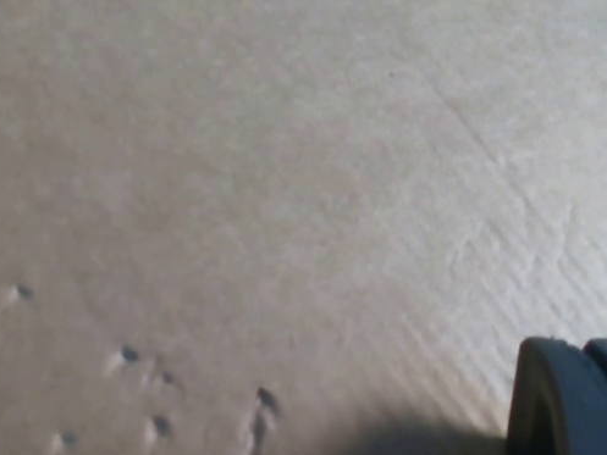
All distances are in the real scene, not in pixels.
Please estimate how far the spot at pixel (20, 233) lies from the spot at pixel (338, 303). A rough figure will do. Don't use digits.
fifty-one millimetres
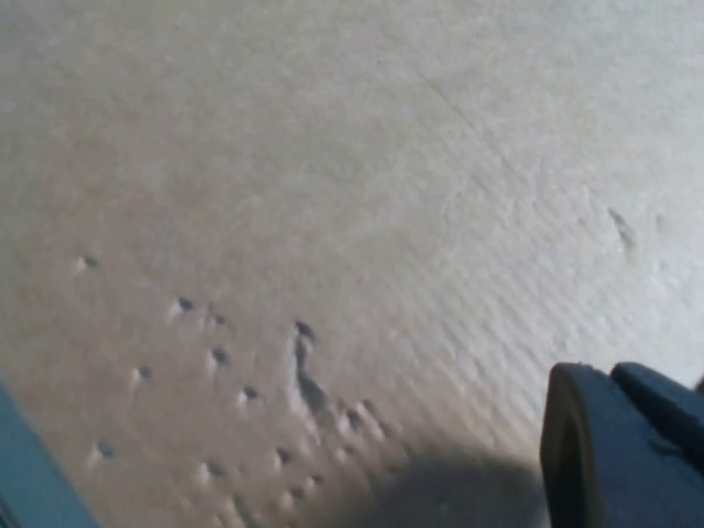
Please estimate how far the spot at pixel (127, 33) lies from the spot at pixel (373, 422). A rough figure will do. Don't use digits.
one hundred four millimetres
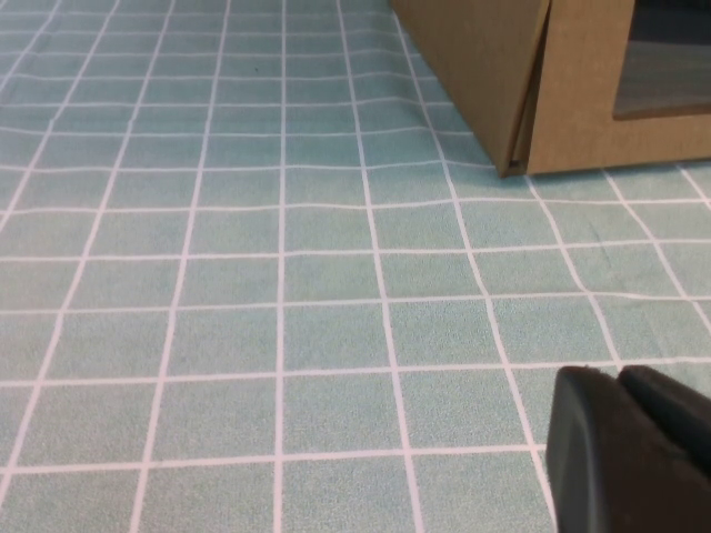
Please estimate how far the spot at pixel (452, 275) lies from the spot at pixel (291, 251). A rough figure will do. Don't use digits.
seventy-nine millimetres
